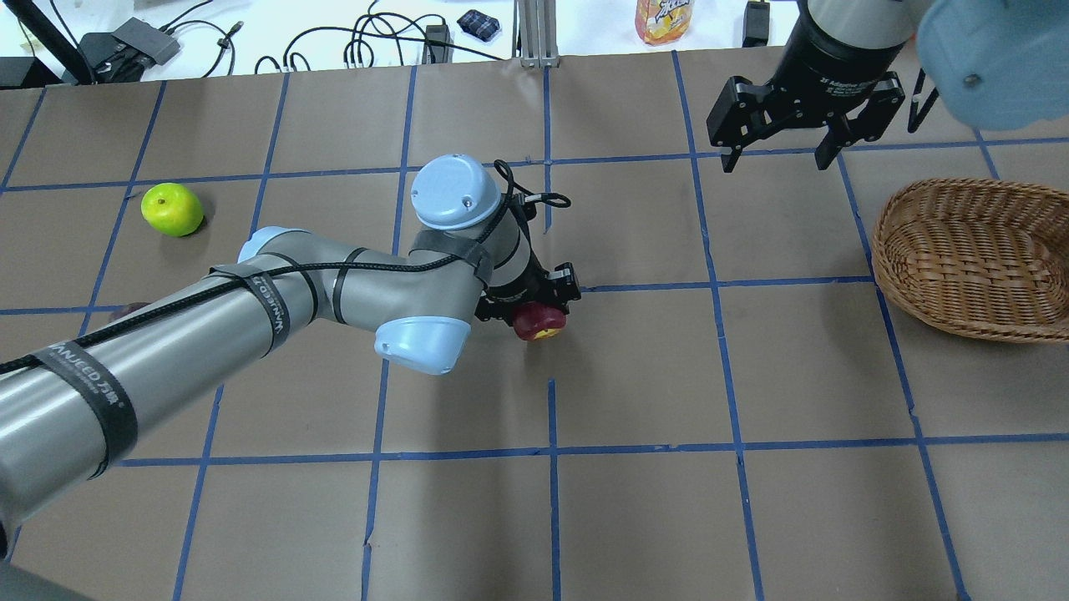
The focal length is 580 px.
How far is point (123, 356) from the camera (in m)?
0.352
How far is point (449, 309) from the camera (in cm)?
51.6
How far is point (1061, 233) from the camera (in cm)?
84.4
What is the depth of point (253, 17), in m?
1.290
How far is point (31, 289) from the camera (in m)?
0.941
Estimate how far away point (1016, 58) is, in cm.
24.9
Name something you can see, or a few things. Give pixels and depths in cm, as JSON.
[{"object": "green apple", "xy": [170, 209], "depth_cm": 90.5}, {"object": "orange juice bottle", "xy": [657, 22], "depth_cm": 114.0}, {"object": "black power brick", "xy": [436, 32], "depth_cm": 120.9}, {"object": "aluminium frame post", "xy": [534, 22], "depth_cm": 97.8}, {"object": "dark checkered pouch", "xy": [484, 27], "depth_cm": 120.4}, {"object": "wicker basket", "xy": [980, 256], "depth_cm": 84.9}]
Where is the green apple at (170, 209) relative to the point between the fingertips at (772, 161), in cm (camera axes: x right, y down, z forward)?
-79.8, -0.6, 33.6
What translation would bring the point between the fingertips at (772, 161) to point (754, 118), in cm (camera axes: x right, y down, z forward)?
-4.0, -2.4, -6.0
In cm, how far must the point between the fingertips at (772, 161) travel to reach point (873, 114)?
9.4
